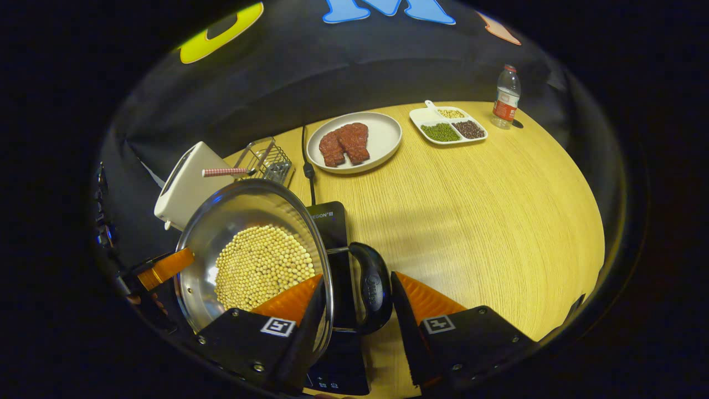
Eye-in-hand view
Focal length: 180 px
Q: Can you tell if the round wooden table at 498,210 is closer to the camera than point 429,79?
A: Yes
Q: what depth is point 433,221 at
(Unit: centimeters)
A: 21.1
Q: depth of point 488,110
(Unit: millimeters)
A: 341
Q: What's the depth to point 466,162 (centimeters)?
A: 24.6
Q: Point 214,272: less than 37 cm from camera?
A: Yes
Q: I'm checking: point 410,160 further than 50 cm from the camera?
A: No
